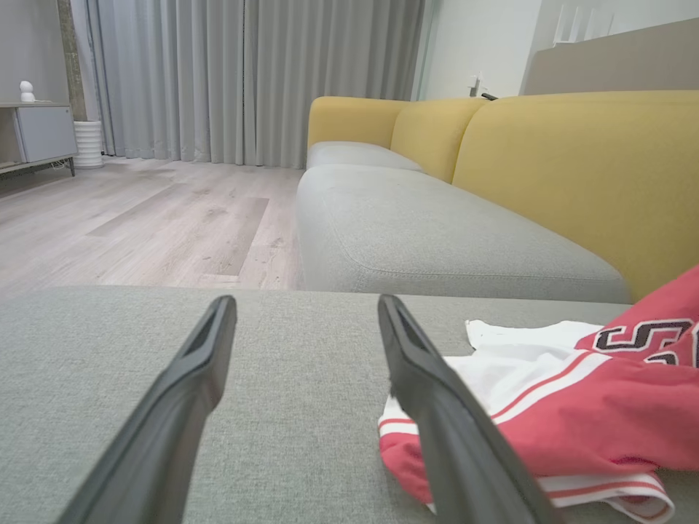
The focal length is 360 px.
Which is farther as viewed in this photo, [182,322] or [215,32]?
[215,32]

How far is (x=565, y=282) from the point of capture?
2.286 feet

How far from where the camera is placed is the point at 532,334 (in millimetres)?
339

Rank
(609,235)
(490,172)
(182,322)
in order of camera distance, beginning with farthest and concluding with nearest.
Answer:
1. (490,172)
2. (609,235)
3. (182,322)

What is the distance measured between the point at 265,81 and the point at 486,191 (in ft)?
8.894

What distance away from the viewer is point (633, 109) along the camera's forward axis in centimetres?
82.9

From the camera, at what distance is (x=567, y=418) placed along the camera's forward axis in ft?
0.651

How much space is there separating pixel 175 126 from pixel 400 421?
12.455ft

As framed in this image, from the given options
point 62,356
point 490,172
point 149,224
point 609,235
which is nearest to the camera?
point 62,356

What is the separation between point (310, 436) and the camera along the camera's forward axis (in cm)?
21.4

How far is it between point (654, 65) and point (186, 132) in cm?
339.2

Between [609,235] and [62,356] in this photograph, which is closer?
[62,356]

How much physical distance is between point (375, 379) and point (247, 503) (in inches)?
4.97

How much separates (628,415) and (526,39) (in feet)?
6.670

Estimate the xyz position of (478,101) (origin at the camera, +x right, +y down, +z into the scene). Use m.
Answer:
(0.555, -0.695, 1.637)

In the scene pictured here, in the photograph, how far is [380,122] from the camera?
270.4 centimetres

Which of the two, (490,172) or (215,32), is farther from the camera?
(215,32)

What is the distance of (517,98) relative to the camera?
4.427 ft

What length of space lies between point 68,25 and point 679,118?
351.5 cm

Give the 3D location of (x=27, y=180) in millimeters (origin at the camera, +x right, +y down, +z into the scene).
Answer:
(-2171, -565, 2131)

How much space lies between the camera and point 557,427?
19.4cm

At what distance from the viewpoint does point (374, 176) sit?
1.224 metres

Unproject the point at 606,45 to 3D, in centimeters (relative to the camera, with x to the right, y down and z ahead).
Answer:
(86.6, -73.3, 129.7)
